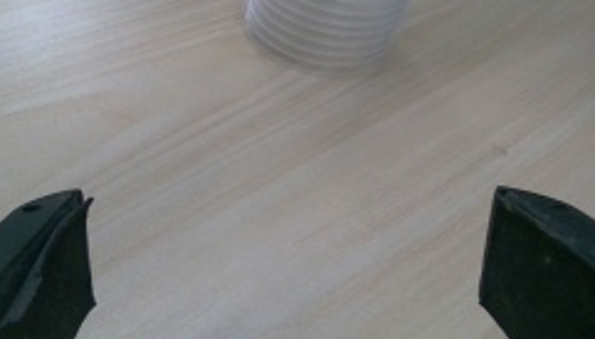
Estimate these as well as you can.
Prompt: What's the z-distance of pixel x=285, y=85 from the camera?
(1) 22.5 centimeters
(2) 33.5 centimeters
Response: (1) 22.5 centimeters

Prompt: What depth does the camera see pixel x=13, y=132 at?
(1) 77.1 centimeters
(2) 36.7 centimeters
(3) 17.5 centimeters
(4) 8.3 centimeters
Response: (3) 17.5 centimeters

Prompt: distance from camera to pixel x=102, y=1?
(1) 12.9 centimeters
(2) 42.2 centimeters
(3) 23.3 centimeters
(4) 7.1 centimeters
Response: (3) 23.3 centimeters

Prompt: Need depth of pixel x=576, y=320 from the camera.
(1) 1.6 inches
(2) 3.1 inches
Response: (2) 3.1 inches

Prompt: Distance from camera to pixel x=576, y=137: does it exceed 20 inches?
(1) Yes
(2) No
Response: (2) No

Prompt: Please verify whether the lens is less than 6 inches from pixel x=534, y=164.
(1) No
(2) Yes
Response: (1) No

